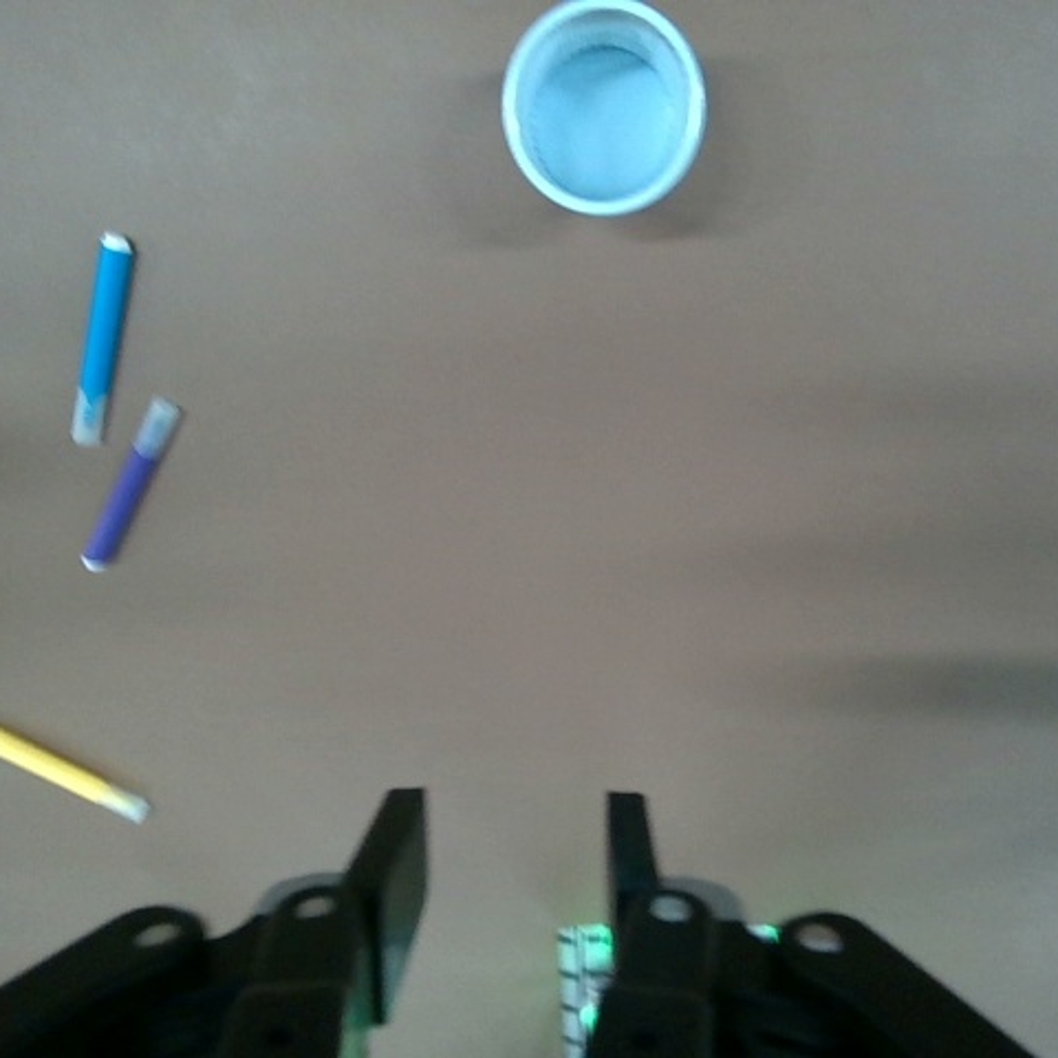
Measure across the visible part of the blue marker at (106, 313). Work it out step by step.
Physical span: about 13.6 cm
Endpoints: (86, 443), (119, 234)
Span in the image = sqrt((119 - 86)^2 + (443 - 234)^2) = 212 px
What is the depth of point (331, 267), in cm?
50.9
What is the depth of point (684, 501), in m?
0.56
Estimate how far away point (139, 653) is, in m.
0.61
